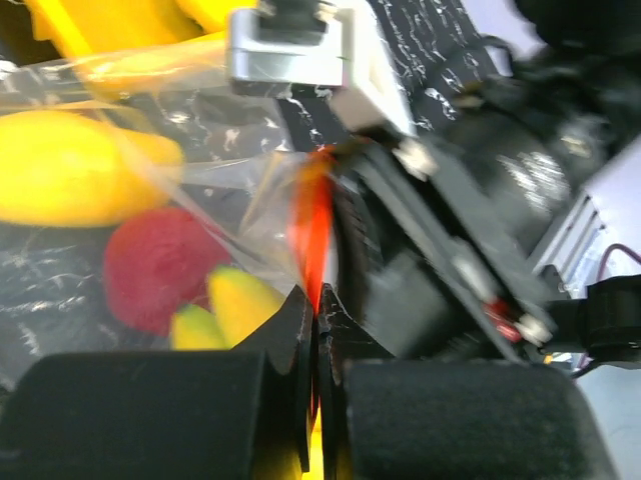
Input: Depth of the spot at pixel column 91, row 270 from the viewer? Use m.
Output: 0.251
Input: What's the camera depth reading for the spot at pixel column 189, row 220? Use m.
Output: 0.259
Input: Estimate the distance that separates the spot at pixel column 494, row 81 and the spot at pixel column 486, row 237. Use m.
Output: 0.069
